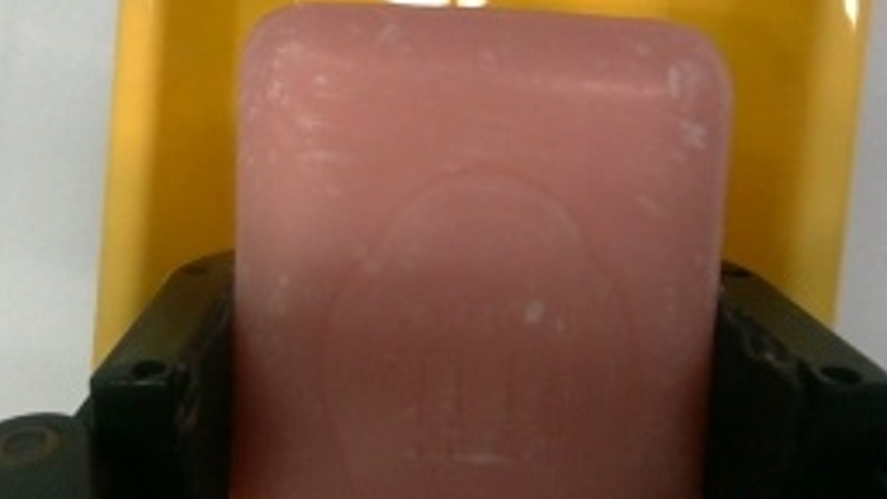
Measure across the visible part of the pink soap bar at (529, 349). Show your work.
True span ~ 4.5 cm
Endpoints: (238, 342), (709, 354)
Span in pixels = sqrt((709 - 238)**2 + (354 - 342)**2) = 471 px
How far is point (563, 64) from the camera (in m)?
0.06
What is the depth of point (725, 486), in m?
0.07
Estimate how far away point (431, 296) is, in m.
0.07
